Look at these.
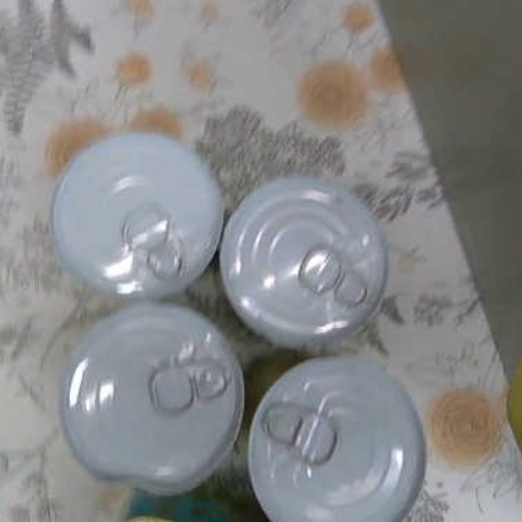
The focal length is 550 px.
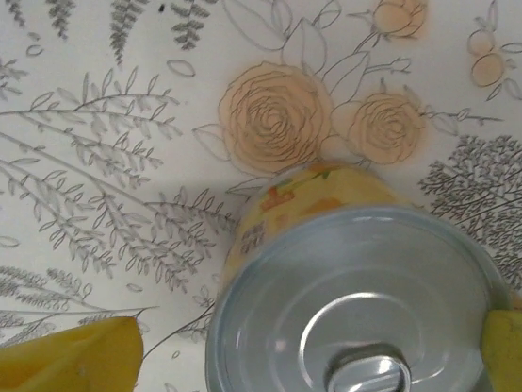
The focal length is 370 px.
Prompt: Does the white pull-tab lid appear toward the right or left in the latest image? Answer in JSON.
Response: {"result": "right"}

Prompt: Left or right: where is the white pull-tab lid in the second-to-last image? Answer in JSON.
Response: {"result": "left"}

